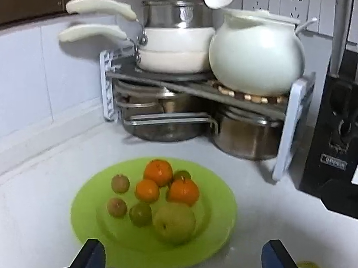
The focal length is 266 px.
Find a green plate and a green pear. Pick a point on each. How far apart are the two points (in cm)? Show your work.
Green plate: pixel (86, 214), depth: about 33.0 cm
Green pear: pixel (174, 223), depth: about 28.9 cm
Difference across the image: about 11.8 cm
Depth difference = 33.0 - 28.9 = 4.1 cm
Distance = sqrt(difference across the image^2 + depth difference^2) = sqrt(11.8^2 + 4.1^2) = 12.5 cm
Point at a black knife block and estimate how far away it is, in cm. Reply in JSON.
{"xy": [337, 122], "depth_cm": 32.1}
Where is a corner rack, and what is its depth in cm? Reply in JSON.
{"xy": [199, 87], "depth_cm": 42.0}
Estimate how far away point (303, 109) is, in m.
0.404
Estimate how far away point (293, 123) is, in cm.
34.0
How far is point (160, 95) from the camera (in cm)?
44.9
